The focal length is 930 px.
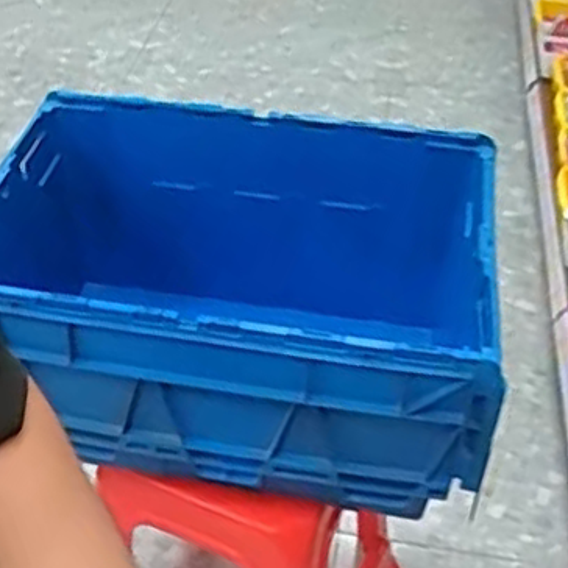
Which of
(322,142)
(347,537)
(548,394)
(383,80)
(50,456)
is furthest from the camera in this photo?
(383,80)

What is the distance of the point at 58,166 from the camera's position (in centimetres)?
131.9

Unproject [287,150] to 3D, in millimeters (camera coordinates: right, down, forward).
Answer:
(5, -176, 1231)

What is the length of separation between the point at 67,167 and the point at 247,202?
27.0 centimetres

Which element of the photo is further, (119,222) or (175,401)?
(119,222)

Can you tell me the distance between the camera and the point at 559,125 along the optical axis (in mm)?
2301

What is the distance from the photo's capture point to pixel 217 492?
3.598 ft

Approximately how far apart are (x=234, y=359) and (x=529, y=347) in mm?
1258

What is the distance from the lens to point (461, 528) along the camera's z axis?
5.444 feet

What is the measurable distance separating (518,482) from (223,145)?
2.857ft

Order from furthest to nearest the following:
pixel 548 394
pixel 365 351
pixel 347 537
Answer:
pixel 548 394, pixel 347 537, pixel 365 351

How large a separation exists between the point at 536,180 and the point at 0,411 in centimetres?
210.8

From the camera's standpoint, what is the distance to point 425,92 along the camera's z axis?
288.8cm

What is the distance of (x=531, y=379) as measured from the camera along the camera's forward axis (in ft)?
6.300

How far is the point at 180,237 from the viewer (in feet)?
4.360

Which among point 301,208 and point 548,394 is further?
point 548,394

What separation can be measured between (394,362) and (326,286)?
40.3 cm

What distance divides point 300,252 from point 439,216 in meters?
0.194

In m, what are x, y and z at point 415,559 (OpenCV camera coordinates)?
(0.221, 0.464, 1.617)

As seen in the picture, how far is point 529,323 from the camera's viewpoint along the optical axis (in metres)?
2.095

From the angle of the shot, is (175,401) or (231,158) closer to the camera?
(175,401)

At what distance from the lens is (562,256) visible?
1.921m

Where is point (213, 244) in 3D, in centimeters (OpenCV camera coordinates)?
(-10.0, -5.6, 131.4)
